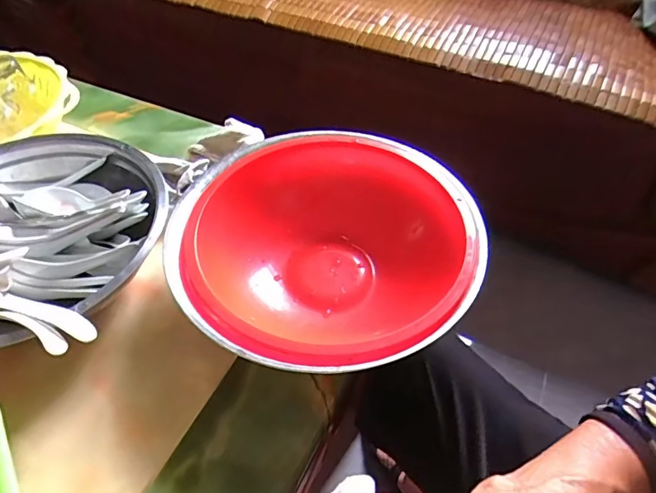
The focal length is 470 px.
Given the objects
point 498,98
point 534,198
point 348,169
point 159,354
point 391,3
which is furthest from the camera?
point 391,3

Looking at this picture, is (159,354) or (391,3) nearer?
(159,354)

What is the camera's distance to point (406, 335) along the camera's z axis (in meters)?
0.346

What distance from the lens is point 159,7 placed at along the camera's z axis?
1054 mm

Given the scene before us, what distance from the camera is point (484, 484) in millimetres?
267

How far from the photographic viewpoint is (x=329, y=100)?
0.985 m

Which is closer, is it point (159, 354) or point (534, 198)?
point (159, 354)

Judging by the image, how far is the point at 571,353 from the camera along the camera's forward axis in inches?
41.45

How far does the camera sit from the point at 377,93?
912 millimetres

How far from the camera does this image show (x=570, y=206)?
945 mm

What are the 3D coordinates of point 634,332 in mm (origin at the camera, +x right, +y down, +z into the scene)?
(657, 183, 1000)

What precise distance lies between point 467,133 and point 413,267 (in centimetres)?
57.5

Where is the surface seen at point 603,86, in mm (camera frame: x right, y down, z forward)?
(479, -278, 811)

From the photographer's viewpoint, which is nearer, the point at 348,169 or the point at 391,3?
the point at 348,169

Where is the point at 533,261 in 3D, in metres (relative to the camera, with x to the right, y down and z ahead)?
(0.453, 0.034, 1.028)

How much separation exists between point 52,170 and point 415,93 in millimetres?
646

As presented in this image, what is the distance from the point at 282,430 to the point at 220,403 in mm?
56

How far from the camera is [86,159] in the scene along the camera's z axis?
1.707 feet

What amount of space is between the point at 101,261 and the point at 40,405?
0.425 ft

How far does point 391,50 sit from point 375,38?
0.044 m

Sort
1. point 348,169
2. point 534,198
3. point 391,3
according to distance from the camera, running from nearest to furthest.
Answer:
point 348,169, point 534,198, point 391,3

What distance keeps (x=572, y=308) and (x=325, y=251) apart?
0.780 m

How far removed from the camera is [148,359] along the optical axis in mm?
417
